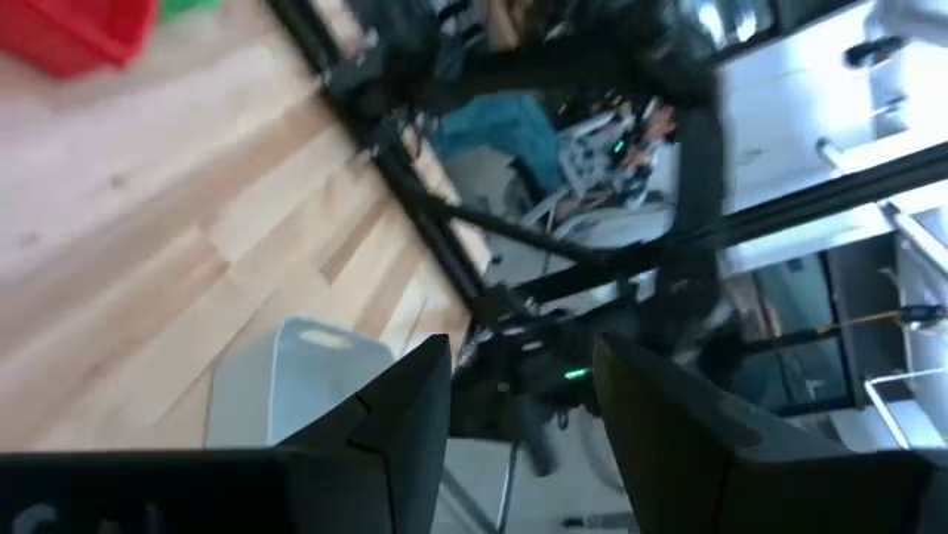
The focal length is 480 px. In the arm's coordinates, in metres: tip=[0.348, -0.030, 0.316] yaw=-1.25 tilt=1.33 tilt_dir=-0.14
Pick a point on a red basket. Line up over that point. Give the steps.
Red basket: pixel (74, 36)
Going straight down, the gripper lands: left of the image
Gap right in the image ≈ -0.099 m (as if seen from straight overhead; perspective puts the point's pixel right of the landing spot)
Gap up in the image ≈ 0.260 m
Image right, in the arm's axes = (cos(yaw), sin(yaw)) = (cos(-1.25), sin(-1.25)) = (0.315, -0.949)
Image up, in the arm's axes = (-sin(yaw), cos(yaw)) = (0.949, 0.315)
Move = gap right * image right + gap up * image up = -0.099 * (0.315, -0.949) + 0.260 * (0.949, 0.315) = (0.216, 0.176) m
Target = tip + move = (0.348, -0.030) + (0.216, 0.176) = (0.564, 0.146) m
Distance to move = sqrt(0.216^2 + 0.176^2) = 0.279 m
Lined up before moving (within 0.02 m)? 0.279 >= 0.02, so no
